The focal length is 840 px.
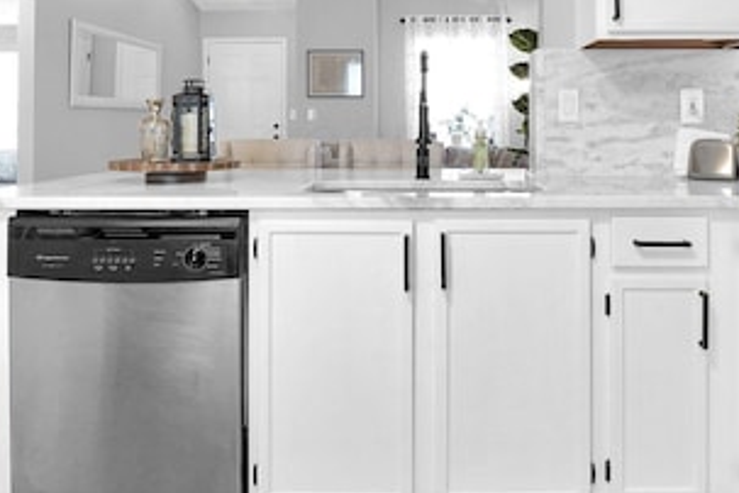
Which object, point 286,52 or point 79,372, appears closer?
point 79,372

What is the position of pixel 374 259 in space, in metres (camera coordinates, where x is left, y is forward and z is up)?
(-0.02, 2.20, -0.03)

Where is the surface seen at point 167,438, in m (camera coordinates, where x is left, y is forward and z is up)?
(0.51, 2.26, -0.48)

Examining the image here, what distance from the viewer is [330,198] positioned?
2.15m

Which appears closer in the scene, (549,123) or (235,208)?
(235,208)

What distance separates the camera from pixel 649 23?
243 centimetres

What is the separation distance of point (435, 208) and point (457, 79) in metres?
7.56

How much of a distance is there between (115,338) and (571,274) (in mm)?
1178

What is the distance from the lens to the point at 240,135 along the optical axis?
33.2 feet

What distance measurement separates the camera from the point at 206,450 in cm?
226

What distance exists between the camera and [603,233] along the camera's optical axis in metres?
2.19

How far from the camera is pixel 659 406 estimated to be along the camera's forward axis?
2.24m

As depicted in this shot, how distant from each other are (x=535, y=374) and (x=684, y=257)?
0.50 meters

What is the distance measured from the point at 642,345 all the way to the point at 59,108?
571cm

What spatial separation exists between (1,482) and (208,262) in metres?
0.78

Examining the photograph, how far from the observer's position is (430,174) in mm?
3114

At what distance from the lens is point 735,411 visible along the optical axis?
7.20 ft

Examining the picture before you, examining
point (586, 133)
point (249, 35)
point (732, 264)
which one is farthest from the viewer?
point (249, 35)

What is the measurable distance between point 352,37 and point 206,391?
23.2 ft

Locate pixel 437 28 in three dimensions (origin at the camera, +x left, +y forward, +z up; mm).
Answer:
(-784, 9389, 2493)

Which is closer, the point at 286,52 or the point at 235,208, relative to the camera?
the point at 235,208

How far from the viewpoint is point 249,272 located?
2.21 metres

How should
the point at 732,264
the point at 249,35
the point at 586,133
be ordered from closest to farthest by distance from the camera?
1. the point at 732,264
2. the point at 586,133
3. the point at 249,35
